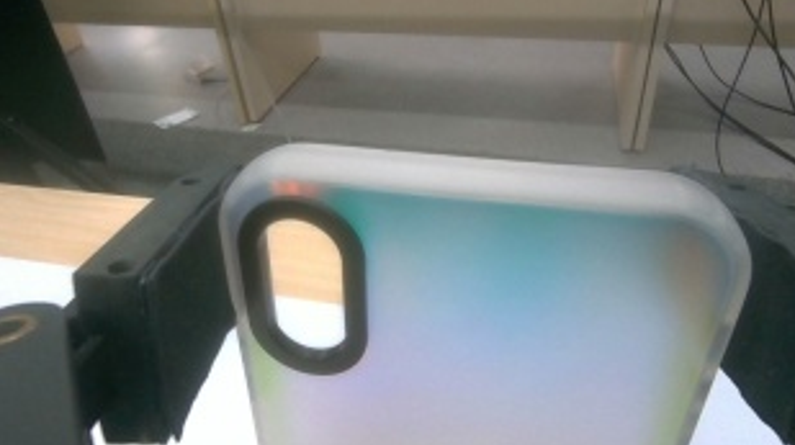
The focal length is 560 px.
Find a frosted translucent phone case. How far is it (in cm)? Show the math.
Position in the image: (546, 291)
Edge pixels: (237, 304), (739, 304)
Span in the image = 739 − 237 = 502 px
Actual span ≈ 7.0 cm
Distance from the camera = focal length × actual span ÷ span in the image = 560 × 7.0 ÷ 502 = 7.8 cm
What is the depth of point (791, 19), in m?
1.266
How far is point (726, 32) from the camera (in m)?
1.320
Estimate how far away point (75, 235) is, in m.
0.425
